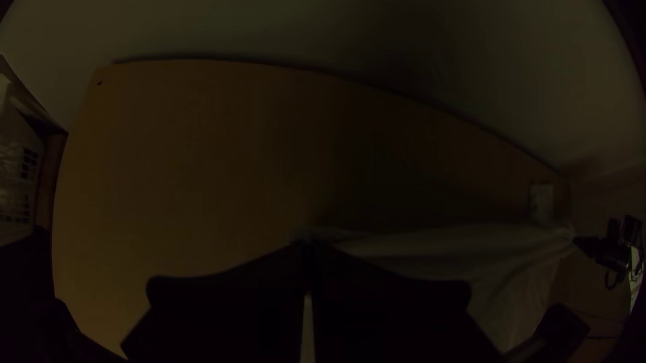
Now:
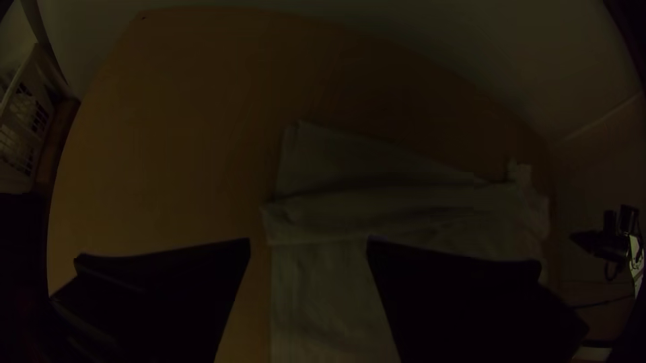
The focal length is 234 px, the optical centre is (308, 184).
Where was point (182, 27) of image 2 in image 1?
[145, 108]
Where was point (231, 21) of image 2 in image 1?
[214, 93]
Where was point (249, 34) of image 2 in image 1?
[243, 126]
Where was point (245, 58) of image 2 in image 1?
[239, 185]
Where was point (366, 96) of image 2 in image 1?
[406, 231]
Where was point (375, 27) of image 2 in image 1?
[424, 85]
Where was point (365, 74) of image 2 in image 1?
[409, 190]
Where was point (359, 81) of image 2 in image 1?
[400, 205]
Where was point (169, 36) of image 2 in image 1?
[128, 127]
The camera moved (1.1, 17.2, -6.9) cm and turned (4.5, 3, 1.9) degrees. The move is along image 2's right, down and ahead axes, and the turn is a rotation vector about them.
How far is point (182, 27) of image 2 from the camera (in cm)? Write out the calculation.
Same point in image 1: (145, 108)
Lens distortion: too large to triangulate
Depth by eye ≈ 24.2 cm
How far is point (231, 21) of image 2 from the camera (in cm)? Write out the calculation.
Same point in image 1: (214, 93)
Lens distortion: too large to triangulate
Depth by eye ≈ 26.4 cm
